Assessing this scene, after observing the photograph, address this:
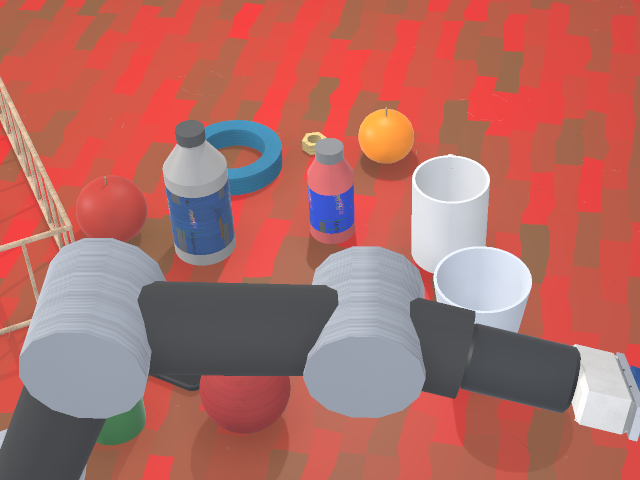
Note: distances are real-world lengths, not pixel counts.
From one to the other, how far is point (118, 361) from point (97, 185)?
0.579 meters

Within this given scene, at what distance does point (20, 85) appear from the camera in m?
1.593

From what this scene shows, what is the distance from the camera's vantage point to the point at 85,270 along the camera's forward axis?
79.2 cm

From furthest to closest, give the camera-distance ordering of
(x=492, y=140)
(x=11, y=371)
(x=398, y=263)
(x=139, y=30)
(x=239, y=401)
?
(x=139, y=30) → (x=492, y=140) → (x=11, y=371) → (x=239, y=401) → (x=398, y=263)

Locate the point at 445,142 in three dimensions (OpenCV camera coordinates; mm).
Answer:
(150, -116, 1465)

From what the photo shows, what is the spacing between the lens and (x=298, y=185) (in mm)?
1415

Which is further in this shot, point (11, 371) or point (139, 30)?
point (139, 30)

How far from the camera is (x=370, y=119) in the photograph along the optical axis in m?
1.412

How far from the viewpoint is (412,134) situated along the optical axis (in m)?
1.416

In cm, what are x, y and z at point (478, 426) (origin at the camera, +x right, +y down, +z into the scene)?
(14.6, 17.2, 113.6)

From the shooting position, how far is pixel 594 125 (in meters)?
1.479

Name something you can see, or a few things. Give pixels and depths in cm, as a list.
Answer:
- bottle (198, 197): 125.6 cm

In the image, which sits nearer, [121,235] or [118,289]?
[118,289]

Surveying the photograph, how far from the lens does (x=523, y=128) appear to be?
148.0 centimetres

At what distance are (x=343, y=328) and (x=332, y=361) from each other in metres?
0.025

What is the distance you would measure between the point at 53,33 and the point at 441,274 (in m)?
0.778

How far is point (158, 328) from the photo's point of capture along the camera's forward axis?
788mm

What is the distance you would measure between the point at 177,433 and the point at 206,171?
271mm
